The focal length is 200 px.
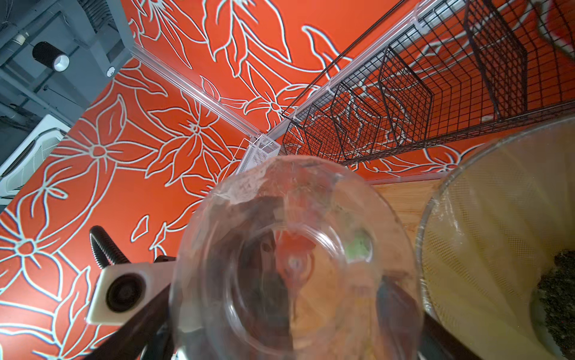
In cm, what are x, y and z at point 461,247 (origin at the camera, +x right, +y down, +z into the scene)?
(23.4, 8.7, 26.1)

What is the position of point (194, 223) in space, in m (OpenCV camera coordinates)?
(-0.040, 0.020, 0.093)

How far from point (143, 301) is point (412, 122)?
1.852 feet

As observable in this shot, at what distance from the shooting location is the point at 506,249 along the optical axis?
0.956 ft

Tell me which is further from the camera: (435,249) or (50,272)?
(50,272)

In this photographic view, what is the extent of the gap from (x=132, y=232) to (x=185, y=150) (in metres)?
0.306

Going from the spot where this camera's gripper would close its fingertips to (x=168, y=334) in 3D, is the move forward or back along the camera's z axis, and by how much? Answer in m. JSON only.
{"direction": "back", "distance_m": 0.018}

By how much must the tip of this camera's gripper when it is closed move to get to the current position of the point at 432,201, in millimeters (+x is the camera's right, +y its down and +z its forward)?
(192, -20, 161)

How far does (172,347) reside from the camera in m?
0.079

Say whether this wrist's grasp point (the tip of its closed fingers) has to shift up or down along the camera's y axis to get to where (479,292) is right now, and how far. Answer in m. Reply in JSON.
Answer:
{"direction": "down", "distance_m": 0.087}

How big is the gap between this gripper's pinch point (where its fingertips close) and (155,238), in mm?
740

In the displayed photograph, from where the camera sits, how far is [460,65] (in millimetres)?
333

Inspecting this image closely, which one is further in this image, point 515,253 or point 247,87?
point 247,87

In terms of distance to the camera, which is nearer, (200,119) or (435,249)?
(435,249)

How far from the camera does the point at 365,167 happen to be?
2.431ft

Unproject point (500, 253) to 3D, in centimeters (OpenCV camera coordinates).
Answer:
(31.7, 10.5, 29.0)

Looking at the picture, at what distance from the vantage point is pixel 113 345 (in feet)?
0.200

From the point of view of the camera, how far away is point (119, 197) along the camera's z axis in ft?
2.132

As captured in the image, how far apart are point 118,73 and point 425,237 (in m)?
0.948

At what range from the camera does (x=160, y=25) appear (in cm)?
55.6

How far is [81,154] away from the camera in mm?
621

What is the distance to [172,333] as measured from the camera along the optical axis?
7.4 centimetres

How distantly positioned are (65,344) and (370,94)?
3.343ft

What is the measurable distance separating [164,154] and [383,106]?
0.711 metres

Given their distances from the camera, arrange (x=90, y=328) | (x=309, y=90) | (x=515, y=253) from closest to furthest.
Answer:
1. (x=515, y=253)
2. (x=309, y=90)
3. (x=90, y=328)

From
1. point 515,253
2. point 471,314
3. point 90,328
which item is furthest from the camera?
point 90,328

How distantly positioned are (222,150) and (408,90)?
2.116 ft
